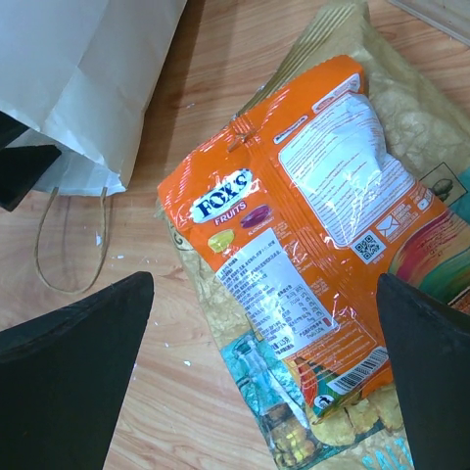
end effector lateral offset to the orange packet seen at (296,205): right 15mm
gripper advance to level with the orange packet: 51mm
